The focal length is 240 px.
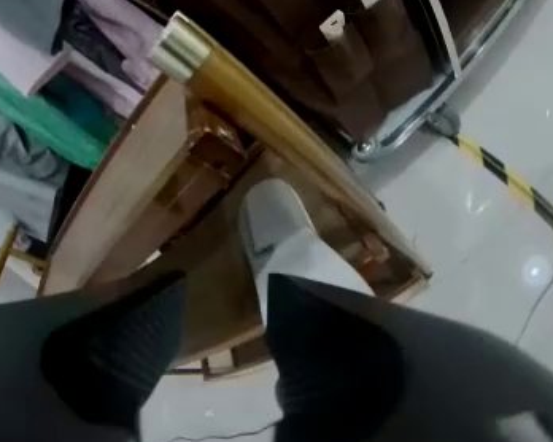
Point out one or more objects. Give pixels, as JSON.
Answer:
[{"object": "pale grey slipper", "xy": [282, 228]}]

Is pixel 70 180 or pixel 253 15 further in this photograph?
pixel 70 180

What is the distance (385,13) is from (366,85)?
0.525ft

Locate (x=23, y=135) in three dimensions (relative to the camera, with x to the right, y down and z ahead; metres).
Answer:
(-0.863, -0.235, 0.509)

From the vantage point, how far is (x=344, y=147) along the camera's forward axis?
0.636 m

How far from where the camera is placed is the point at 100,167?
13.41 inches

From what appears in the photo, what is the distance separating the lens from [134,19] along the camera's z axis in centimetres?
28.2

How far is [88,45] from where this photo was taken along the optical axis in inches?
12.62

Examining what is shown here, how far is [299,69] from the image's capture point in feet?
1.273

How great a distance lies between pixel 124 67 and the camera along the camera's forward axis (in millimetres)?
370

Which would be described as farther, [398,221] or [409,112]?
[398,221]

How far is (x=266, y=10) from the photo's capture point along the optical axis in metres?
0.277

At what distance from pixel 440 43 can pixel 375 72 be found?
0.174 m

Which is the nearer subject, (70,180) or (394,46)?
(394,46)

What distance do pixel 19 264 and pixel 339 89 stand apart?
1315mm

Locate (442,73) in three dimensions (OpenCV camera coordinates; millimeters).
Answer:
(426, -323, 474)

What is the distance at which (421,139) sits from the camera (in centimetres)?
65.8

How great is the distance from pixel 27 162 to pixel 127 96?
0.560 metres
